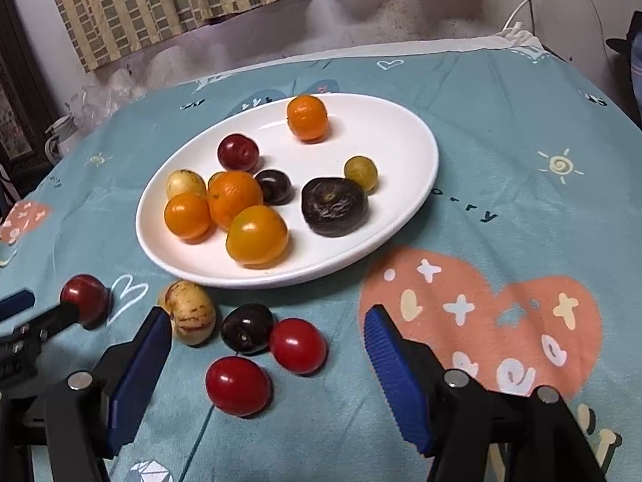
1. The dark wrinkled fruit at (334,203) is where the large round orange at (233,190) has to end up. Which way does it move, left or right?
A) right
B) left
A
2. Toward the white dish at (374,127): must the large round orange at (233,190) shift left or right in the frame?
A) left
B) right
B
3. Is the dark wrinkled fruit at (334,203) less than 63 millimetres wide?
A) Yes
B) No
A
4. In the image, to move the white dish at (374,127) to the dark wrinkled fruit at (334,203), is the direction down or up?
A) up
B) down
B
